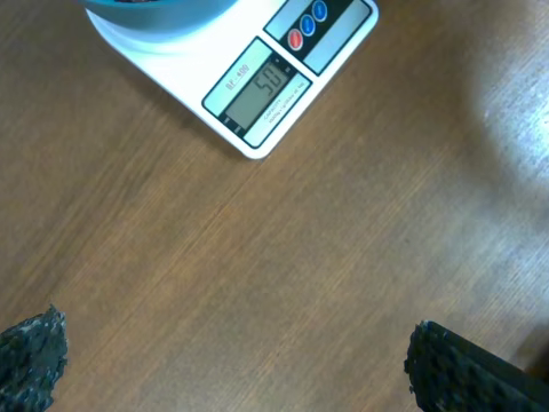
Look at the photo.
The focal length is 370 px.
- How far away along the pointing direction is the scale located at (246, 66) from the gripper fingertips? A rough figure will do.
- The scale located at (246, 66): 0.23 metres.
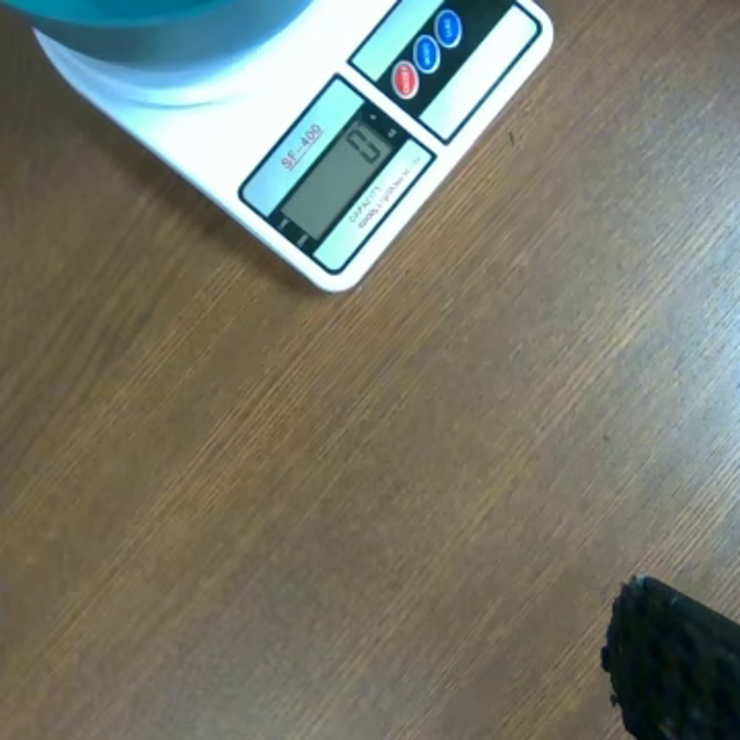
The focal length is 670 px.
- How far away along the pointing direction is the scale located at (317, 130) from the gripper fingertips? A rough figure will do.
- The scale located at (317, 130): 0.23 metres.
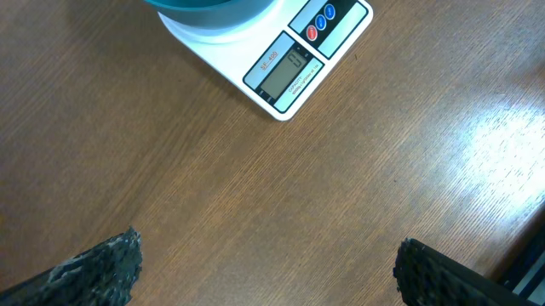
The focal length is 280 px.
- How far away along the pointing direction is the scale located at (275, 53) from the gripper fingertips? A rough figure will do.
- The scale located at (275, 53): 0.23 metres.
